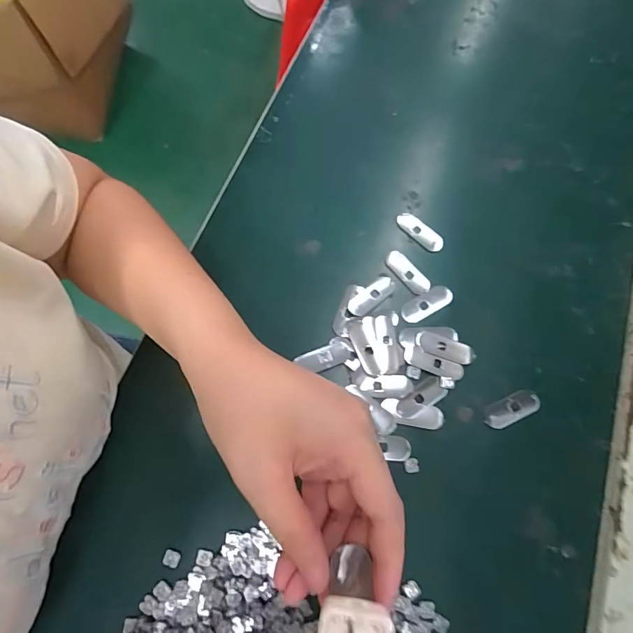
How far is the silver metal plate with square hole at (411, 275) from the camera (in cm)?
38.3
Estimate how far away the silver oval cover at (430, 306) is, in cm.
37.1
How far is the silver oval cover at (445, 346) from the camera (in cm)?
35.7
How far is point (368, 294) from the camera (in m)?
0.369
